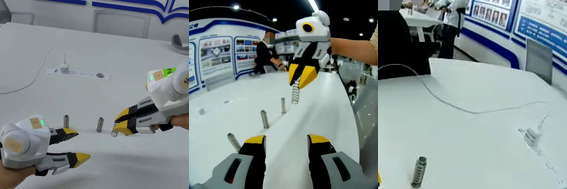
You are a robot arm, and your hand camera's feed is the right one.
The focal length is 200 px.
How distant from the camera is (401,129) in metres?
0.377

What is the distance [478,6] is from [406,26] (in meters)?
2.900

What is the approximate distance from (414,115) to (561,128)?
0.512 meters

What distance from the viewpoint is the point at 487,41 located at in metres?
3.320

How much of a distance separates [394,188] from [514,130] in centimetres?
35.5

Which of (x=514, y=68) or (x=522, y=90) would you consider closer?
(x=522, y=90)

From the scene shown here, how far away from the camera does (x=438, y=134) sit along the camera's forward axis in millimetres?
401

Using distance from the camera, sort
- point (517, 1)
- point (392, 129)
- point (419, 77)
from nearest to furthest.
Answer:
point (392, 129) < point (419, 77) < point (517, 1)

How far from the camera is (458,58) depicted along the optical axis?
3.707 meters

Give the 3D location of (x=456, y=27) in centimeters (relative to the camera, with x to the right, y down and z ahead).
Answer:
(-14.1, -87.5, 254.4)

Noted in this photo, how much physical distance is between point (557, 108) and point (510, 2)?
8.007 feet

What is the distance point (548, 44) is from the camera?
2.343 meters

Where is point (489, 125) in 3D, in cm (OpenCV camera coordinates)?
(4.2, 7.3, 49.6)

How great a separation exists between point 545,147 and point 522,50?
7.805 ft

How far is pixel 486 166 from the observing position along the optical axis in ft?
1.199

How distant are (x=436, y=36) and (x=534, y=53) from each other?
1.211 m

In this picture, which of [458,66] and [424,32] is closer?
[458,66]

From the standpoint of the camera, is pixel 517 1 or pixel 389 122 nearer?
pixel 389 122

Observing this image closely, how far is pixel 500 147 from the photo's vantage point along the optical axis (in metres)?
0.436

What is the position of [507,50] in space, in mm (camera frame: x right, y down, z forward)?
(553, -666, 2960)

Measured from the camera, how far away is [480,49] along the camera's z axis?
3.491 metres

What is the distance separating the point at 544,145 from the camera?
20.29 inches

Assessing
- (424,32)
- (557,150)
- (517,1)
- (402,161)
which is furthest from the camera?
(517,1)
